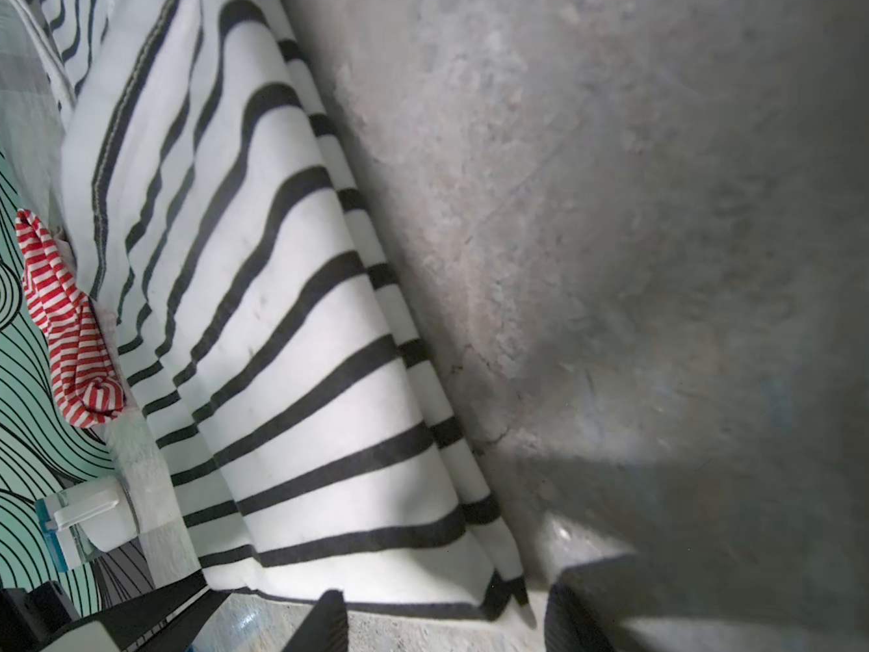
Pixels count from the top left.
[request] Say whether the arm needs to shift left or right to align with the striped cloth at (330, 485). Return JSON.
[reply] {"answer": "left"}
[request] In the camera on the hand, the striped cloth at (330, 485) is how much up or down from the gripper center line, in centimeters? Return JSON. Positive means up.
[reply] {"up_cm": 1.2}
[request] How far across, left or right, is the red-striped cloth at (87, 390) from the jaws, in centimeters? Return JSON. Count right as positive.
[reply] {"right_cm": -30.1}
